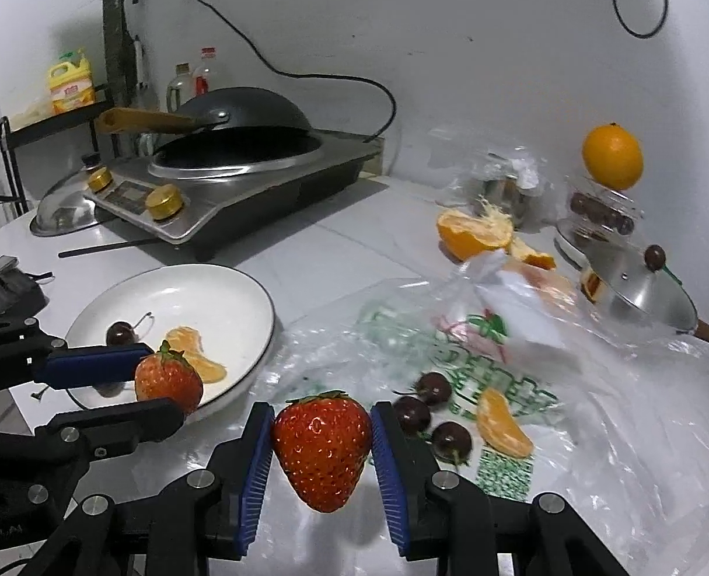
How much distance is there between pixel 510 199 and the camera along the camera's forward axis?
0.492 meters

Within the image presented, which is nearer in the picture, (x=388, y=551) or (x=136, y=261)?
(x=388, y=551)

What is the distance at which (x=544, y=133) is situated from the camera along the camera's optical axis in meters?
0.520

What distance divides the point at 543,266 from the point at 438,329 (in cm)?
19.3

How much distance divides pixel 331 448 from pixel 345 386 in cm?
15.6

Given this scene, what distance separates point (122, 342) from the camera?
0.244 meters

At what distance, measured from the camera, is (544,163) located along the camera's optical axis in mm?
472

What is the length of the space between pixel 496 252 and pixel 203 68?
0.797 meters

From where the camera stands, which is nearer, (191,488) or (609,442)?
(191,488)

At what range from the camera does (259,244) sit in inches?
17.19

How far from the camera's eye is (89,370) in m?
0.124

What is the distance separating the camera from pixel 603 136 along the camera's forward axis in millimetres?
367

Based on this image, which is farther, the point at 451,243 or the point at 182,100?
the point at 182,100

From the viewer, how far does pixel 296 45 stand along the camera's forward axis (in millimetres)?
641

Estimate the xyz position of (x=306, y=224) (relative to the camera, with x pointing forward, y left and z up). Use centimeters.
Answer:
(48.9, 6.6, 8.8)

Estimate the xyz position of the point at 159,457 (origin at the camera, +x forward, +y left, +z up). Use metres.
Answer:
(0.191, 0.127, -0.110)

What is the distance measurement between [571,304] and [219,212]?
32.3cm
